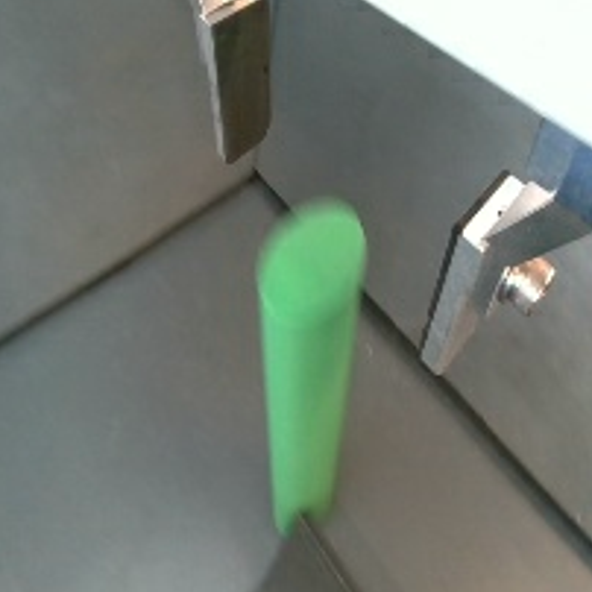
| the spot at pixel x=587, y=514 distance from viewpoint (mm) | 246 |
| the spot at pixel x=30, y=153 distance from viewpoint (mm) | 316 |
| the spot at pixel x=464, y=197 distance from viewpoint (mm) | 298 |
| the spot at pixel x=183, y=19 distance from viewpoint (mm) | 363 |
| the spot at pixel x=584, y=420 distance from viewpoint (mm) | 251 |
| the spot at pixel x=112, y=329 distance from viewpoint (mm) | 323 |
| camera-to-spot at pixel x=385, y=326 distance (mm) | 329 |
